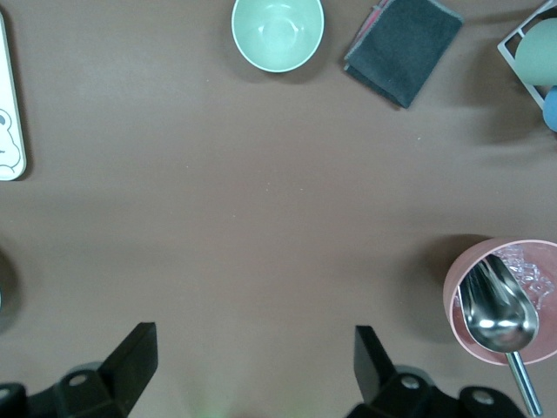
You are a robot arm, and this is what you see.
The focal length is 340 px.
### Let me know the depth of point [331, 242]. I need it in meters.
0.551 meters.

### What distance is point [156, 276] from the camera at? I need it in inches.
22.7 inches.

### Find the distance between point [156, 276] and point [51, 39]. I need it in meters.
0.396 meters.

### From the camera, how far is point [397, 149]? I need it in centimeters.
51.4 centimeters.

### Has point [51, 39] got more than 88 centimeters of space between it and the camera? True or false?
False.

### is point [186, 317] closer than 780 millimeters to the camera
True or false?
True.

